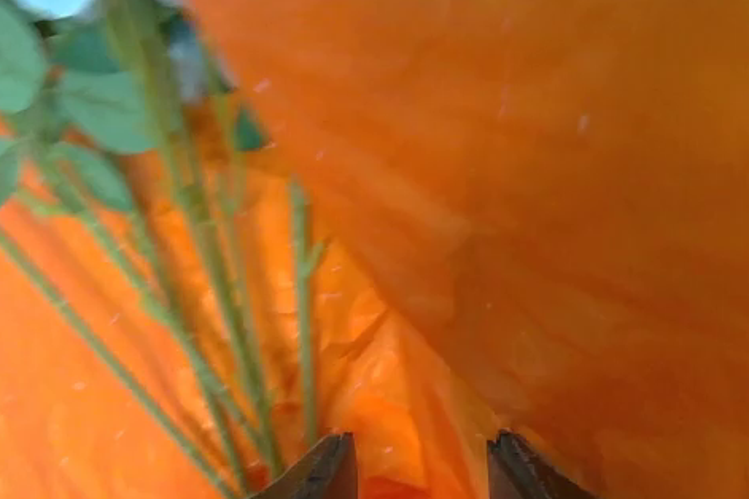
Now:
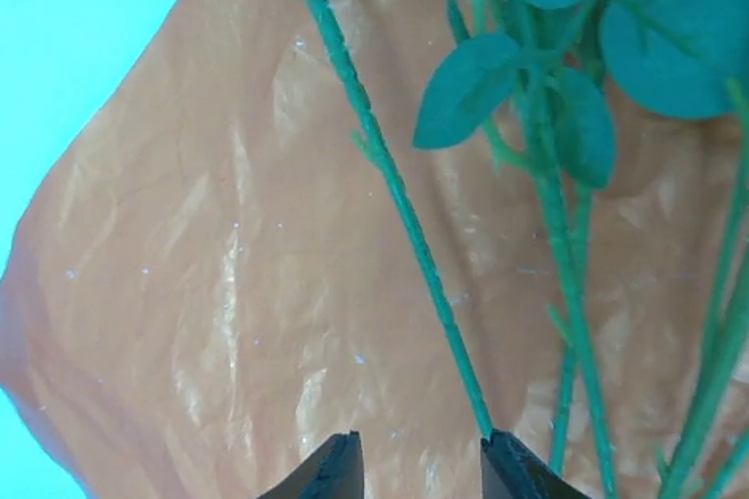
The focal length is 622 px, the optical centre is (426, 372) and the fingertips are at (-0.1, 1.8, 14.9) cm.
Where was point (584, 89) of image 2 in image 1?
[75, 152]
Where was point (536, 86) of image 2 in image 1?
[42, 159]
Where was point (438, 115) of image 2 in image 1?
out of view
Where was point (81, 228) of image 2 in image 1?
out of view
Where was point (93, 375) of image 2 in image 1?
out of view
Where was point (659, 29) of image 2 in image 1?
[102, 102]
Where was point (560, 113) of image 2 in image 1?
[71, 171]
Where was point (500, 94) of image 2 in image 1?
[13, 171]
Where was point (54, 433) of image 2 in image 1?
out of view
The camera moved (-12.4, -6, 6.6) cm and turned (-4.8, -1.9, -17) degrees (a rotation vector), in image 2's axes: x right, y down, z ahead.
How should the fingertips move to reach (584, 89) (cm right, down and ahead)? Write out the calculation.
Same point in image 1: (75, 152)
Lens distortion: small
Without the rotation = (75, 152) rotated by (4.8, 1.9, 17) degrees = (177, 2)
Disparity in x = 177 - 584 = -407 px
Pixels from centre = 177 - 426 = -249 px
Depth = (focal length · move right - pixels from centre · move ahead) / disparity = (622 · (-12.4) - (-249) · 6.6) / (-407) = (-7712.8 - (-1643.4)) / (-407) = -6069.4 / (-407) = 14.9 cm
Right of the camera = (x - centre x) · depth / focal length = (584 - 426) · 14.9 / 622 = 3.8 cm
Down from the camera = (y - centre y) · depth / focal length = (89 - 372) · 14.9 / 622 = -6.8 cm
Offset = (right, down, depth) - fingertips = (3.8, -6.8, 14.9) - (-0.1, 1.8, 14.9) = (3.9, -8.6, 0.0) cm
Between the fingers? no
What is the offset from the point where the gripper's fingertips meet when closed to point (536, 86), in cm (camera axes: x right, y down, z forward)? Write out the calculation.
Same point in image 1: (42, 159)
Lens distortion: small
Without the rotation = (42, 159) rotated by (4.8, 1.9, 17) degrees = (143, 0)
Disparity in x = 143 - 536 = -393 px
Pixels from centre = 143 - 426 = -283 px
Depth = (focal length · move right - pixels from centre · move ahead) / disparity = (622 · (-12.4) - (-283) · 6.6) / (-393) = (-7712.8 - (-1867.8)) / (-393) = -5845 / (-393) = 14.9 cm
Right of the camera = (x - centre x) · depth / focal length = (536 - 426) · 14.9 / 622 = 2.6 cm
Down from the camera = (y - centre y) · depth / focal length = (86 - 372) · 14.9 / 622 = -6.9 cm
Offset = (right, down, depth) - fingertips = (2.6, -6.9, 14.9) - (-0.1, 1.8, 14.9) = (2.7, -8.7, 0.0) cm
Between the fingers? no
